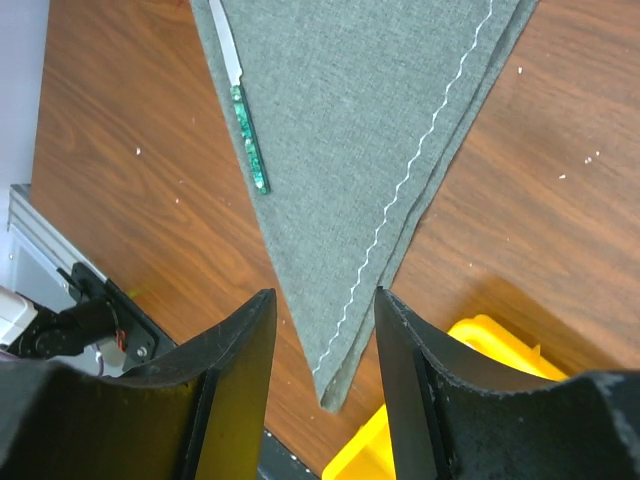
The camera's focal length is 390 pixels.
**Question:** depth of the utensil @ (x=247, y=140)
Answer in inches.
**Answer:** Around 16.2 in.

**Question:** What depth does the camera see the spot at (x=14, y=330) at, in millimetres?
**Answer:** Around 462 mm.

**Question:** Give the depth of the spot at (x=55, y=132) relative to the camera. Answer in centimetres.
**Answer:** That's 58.7 cm.

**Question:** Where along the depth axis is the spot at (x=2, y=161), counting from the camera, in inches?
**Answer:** Maybe 24.9 in.

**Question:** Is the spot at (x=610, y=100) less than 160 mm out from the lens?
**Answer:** no

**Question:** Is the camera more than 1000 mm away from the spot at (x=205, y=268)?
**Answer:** no

